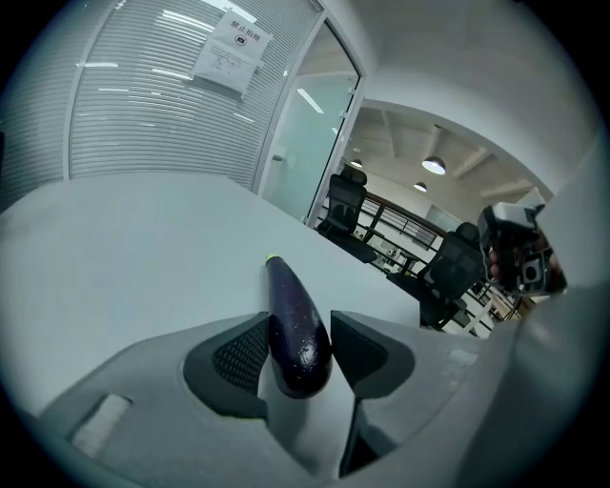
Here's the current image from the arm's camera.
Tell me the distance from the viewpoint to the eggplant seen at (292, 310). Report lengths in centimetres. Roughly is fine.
Approximately 11 centimetres.

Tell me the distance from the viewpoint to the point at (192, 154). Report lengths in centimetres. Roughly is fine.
Approximately 58 centimetres.

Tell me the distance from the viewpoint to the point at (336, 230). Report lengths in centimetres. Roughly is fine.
Approximately 132 centimetres.

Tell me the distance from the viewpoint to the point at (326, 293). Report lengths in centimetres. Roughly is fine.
Approximately 21 centimetres.

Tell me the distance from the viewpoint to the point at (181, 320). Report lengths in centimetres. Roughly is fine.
Approximately 11 centimetres.

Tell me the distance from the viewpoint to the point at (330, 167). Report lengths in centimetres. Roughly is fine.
Approximately 164 centimetres.

